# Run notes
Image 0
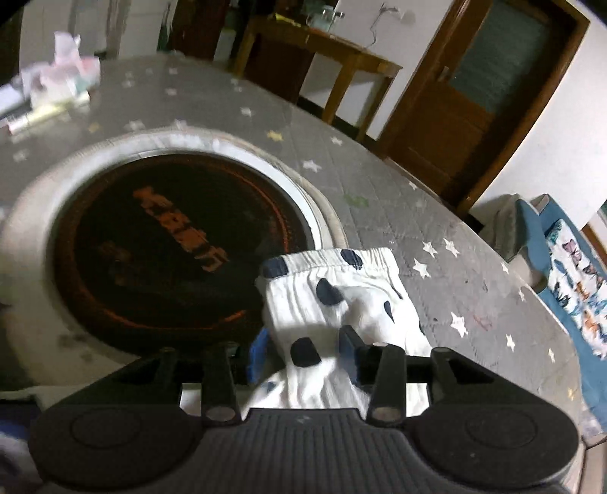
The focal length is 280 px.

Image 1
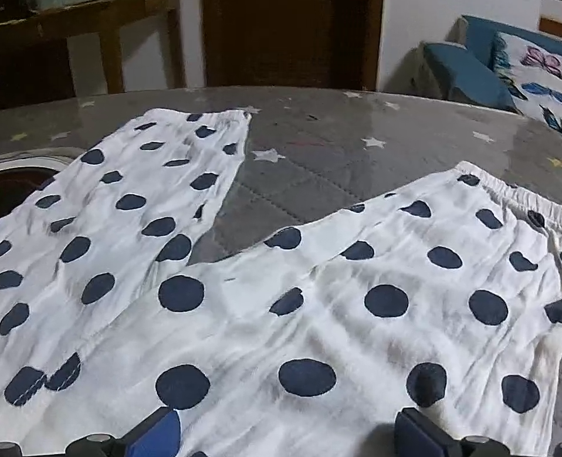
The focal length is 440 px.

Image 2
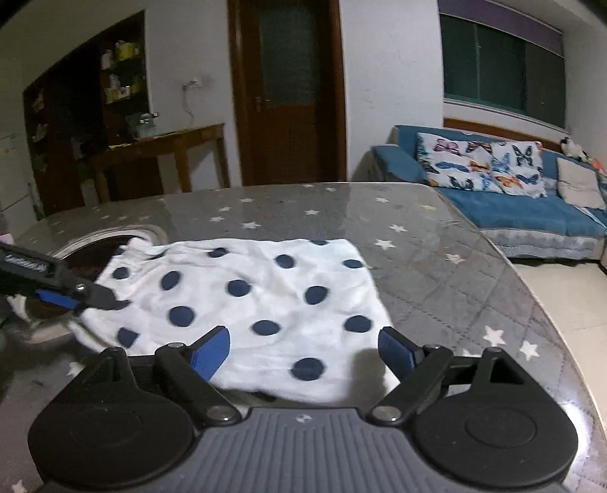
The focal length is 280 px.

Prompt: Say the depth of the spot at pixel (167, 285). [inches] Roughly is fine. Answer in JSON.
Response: {"value_in": 9}

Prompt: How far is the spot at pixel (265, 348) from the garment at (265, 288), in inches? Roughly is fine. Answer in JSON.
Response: {"value_in": 3}

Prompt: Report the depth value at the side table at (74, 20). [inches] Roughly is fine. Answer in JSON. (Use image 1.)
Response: {"value_in": 52}

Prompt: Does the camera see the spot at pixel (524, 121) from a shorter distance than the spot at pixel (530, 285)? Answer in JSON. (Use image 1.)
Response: {"value": false}

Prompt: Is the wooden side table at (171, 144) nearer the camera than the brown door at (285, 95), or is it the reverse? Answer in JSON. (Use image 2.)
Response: {"value": "wooden side table"}

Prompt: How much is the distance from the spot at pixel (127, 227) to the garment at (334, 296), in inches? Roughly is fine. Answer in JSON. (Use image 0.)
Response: {"value_in": 7}

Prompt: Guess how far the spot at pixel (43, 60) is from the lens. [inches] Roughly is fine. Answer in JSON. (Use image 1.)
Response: {"value_in": 85}

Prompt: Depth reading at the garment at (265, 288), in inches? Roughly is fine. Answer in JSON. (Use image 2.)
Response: {"value_in": 9}

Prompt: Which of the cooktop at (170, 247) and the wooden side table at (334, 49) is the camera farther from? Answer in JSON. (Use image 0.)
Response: {"value": "wooden side table"}

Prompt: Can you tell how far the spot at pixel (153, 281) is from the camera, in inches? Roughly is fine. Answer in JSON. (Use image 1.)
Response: {"value_in": 8}

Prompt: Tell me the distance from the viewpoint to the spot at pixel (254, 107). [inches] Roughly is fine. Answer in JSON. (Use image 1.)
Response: {"value_in": 18}

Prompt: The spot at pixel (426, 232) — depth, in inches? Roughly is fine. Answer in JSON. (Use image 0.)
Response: {"value_in": 13}

